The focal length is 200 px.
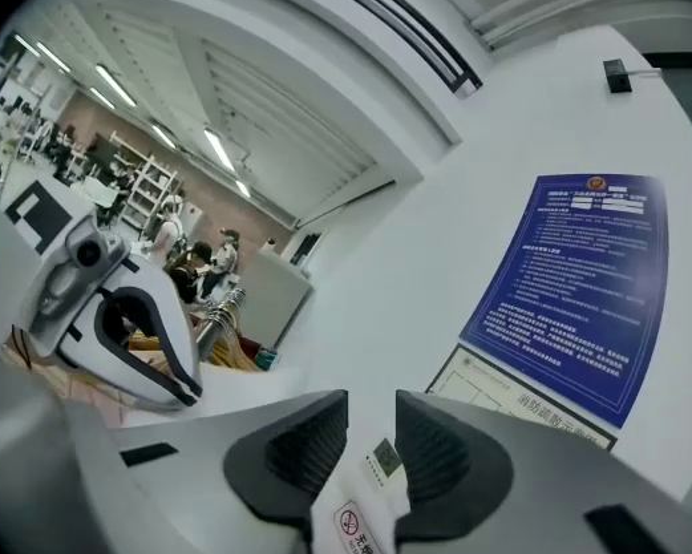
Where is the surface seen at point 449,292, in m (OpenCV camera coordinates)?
(0.235, 0.034, 0.419)

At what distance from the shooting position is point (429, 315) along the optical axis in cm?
43.3

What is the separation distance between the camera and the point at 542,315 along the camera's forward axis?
0.225m

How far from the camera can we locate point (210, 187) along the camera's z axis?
193.83 inches

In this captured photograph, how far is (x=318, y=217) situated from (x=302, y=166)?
3.413 ft

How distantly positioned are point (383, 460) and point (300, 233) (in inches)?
234.16

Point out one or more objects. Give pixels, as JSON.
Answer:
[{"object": "blue poster", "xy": [582, 288]}]

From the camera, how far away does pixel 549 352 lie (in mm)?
191

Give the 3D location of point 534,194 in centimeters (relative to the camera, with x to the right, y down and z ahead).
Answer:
(43.5, -20.6, 34.0)

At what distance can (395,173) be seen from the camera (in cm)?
105.4

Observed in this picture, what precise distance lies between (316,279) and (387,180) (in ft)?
2.835

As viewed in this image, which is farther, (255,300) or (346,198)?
(346,198)

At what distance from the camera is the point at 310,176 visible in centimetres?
250.0

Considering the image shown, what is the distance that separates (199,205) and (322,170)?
4743 mm

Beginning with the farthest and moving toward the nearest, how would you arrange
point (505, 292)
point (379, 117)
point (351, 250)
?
point (351, 250) > point (379, 117) > point (505, 292)

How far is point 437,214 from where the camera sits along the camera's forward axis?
25.44 inches

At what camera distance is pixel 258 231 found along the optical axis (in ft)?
18.677

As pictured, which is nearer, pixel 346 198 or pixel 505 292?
pixel 505 292
